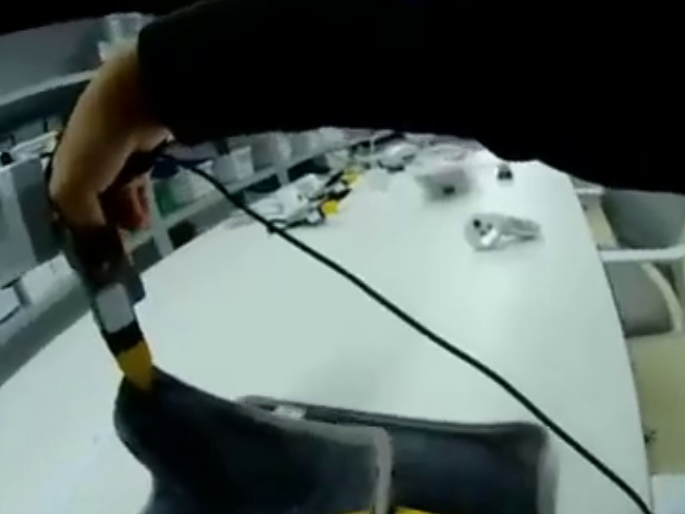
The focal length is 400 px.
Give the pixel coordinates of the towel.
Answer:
(309, 488)

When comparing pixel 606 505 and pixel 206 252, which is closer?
pixel 606 505

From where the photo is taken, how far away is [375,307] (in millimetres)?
555

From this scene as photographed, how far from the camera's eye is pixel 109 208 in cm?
23.8

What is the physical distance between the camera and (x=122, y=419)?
9.95 inches

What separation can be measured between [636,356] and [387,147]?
1376 millimetres

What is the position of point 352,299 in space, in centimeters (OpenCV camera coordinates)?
(1.5, 6.3, 59.4)

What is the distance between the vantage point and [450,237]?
74.1 centimetres

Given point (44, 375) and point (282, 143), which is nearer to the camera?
point (44, 375)

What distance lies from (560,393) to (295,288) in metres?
0.475

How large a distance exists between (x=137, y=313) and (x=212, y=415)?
695 mm

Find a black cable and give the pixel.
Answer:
(417, 328)

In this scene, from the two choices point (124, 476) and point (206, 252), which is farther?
point (206, 252)

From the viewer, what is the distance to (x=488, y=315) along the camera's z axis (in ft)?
1.531

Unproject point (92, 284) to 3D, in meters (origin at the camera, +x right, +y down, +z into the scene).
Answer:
(-0.143, 0.009, 0.199)

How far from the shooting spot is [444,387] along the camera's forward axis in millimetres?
367

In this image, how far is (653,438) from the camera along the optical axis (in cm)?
97.1

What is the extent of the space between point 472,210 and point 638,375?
113.0cm

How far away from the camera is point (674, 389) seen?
112.5cm
